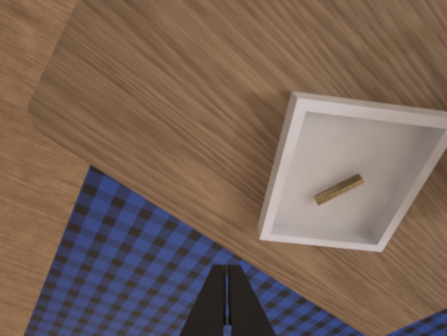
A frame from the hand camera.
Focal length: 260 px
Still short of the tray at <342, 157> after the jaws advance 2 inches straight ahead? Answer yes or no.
Yes.

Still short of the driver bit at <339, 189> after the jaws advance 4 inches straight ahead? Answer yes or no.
No.

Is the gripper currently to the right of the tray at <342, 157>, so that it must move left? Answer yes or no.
No.

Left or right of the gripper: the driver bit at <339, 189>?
Right, that's it.

